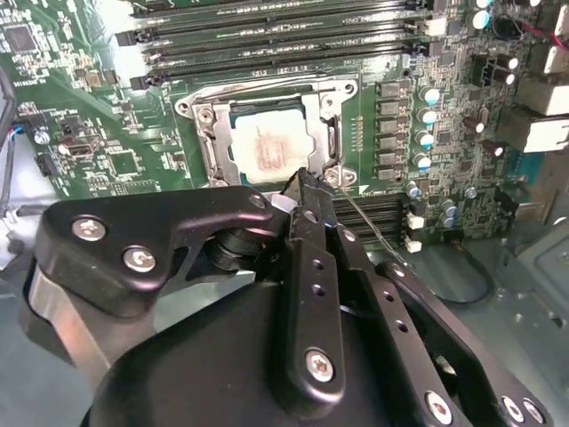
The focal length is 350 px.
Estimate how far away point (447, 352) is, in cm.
9.6
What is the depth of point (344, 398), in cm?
6.5
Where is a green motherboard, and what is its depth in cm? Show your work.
Pixel: (161, 95)
Endpoints: (18, 121), (497, 121)
Apparent size = 497 - 18 = 479 px
Physical size ≈ 27.7 cm
Depth = focal length × physical size / apparent size = 350 × 27.7 / 479 = 20.2 cm
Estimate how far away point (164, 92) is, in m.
0.195
